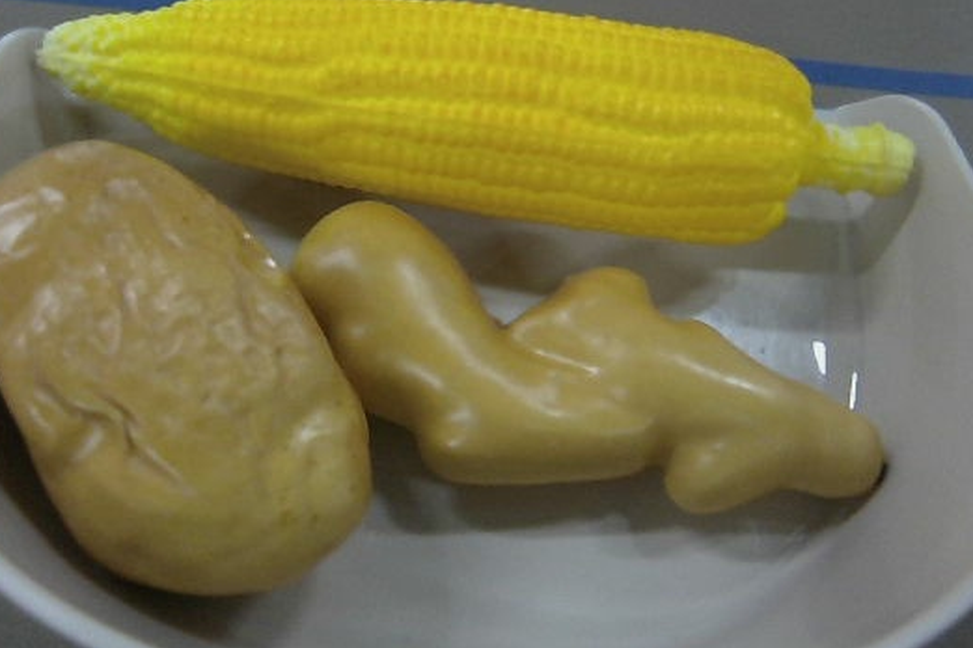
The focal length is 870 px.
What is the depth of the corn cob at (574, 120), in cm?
19.6
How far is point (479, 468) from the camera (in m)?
0.17
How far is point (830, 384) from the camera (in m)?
0.21
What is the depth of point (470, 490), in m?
0.19
